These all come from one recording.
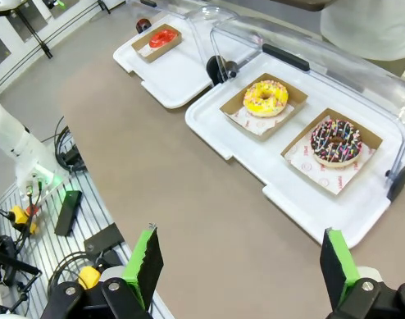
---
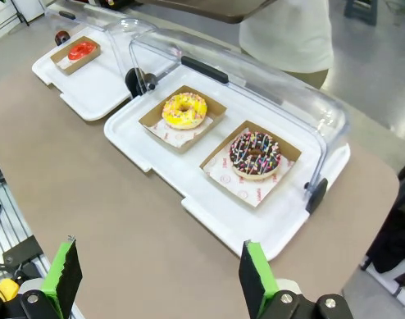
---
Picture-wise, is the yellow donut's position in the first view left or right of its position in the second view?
right
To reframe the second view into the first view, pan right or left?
left
